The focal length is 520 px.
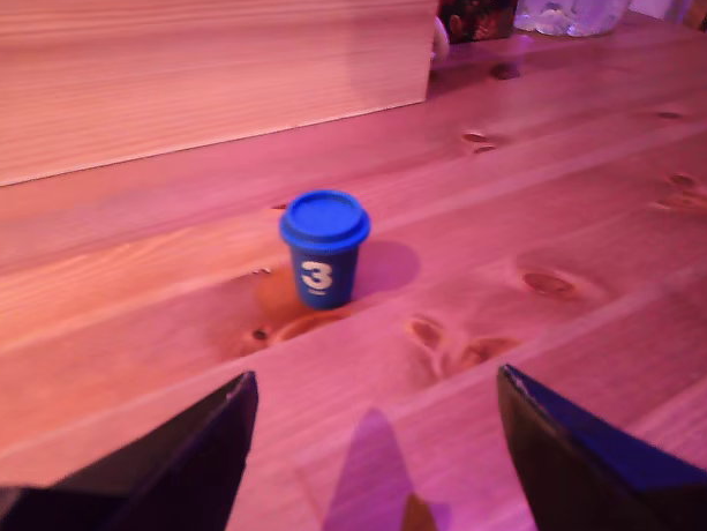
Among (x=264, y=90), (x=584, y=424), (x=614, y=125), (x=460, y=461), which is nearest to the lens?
(x=584, y=424)

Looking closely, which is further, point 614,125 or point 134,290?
point 614,125

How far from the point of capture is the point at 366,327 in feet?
0.694

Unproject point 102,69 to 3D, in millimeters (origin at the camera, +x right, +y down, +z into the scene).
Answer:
(-128, -99, 266)

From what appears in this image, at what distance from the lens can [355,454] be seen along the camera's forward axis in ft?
0.553

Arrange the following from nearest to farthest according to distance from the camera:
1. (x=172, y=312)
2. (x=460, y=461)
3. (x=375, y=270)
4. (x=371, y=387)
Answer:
(x=460, y=461) → (x=371, y=387) → (x=172, y=312) → (x=375, y=270)

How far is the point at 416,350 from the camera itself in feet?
0.667

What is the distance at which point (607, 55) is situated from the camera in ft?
1.628

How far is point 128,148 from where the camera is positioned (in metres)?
0.298

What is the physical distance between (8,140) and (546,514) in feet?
0.949

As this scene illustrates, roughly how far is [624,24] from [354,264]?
1.801ft

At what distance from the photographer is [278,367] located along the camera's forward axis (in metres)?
0.194

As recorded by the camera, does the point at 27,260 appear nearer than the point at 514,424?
No

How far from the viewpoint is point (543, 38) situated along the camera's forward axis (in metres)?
0.531

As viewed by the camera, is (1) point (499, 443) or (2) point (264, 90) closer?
(1) point (499, 443)

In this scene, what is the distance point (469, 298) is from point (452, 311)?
0.46 inches

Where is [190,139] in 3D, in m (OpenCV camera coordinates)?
(-0.097, -0.076, 0.313)

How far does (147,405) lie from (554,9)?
543mm

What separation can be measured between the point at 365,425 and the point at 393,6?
0.874ft

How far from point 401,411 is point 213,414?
0.094 meters

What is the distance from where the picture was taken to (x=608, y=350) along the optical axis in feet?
0.680

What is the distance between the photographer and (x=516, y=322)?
0.217 metres

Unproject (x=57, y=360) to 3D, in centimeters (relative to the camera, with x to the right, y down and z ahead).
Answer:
(-10.9, 3.5, 19.2)
